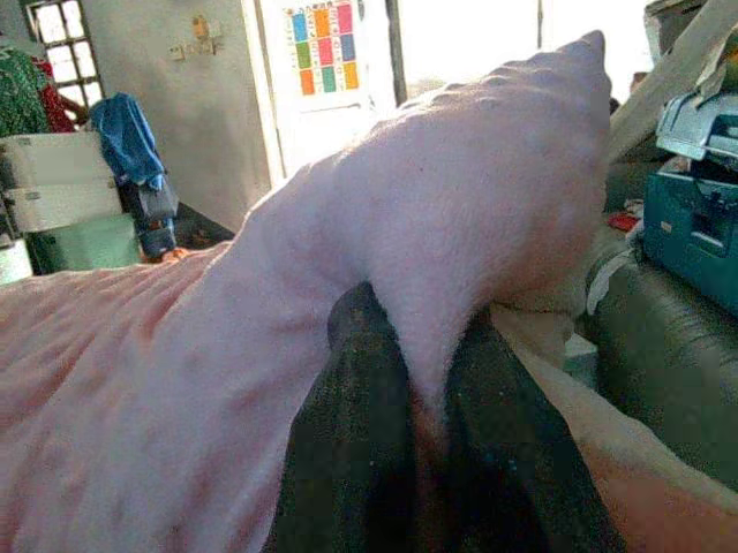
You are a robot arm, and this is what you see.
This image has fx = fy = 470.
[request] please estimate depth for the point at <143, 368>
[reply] 117 millimeters.
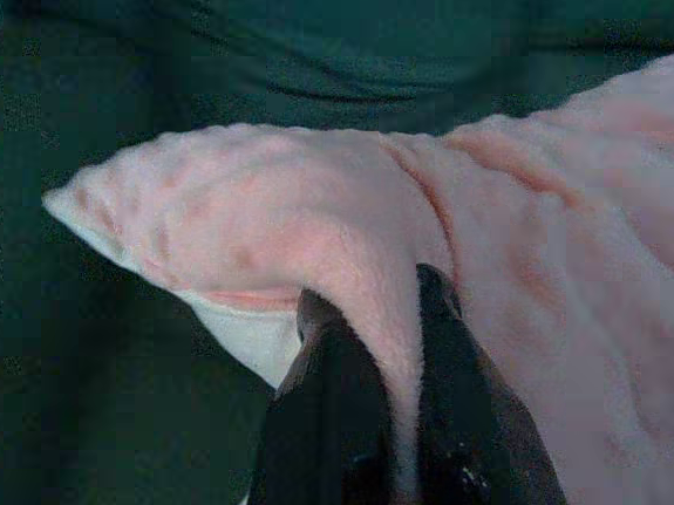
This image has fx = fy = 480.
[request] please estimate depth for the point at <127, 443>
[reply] 336 millimeters.
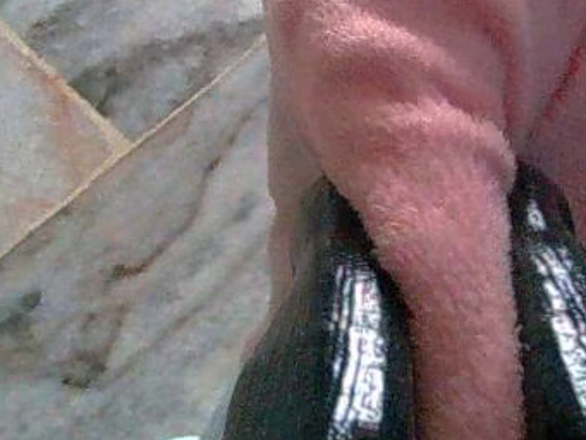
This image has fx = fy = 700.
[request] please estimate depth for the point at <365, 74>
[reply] 72 millimeters.
